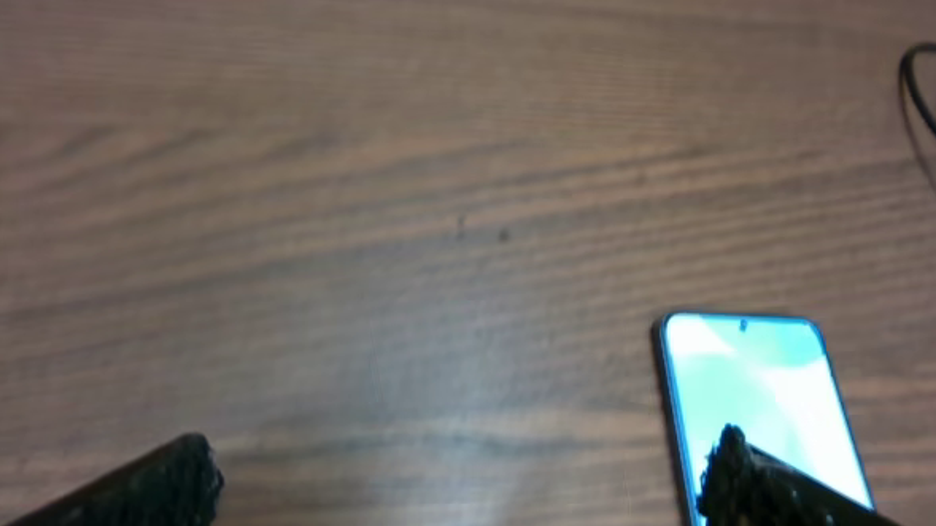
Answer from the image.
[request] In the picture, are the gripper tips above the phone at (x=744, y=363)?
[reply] no
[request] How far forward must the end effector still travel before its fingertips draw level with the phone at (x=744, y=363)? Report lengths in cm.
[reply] 10.0 centimetres
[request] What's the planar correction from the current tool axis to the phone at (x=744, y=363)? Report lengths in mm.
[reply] right 110 millimetres, then down 47 millimetres
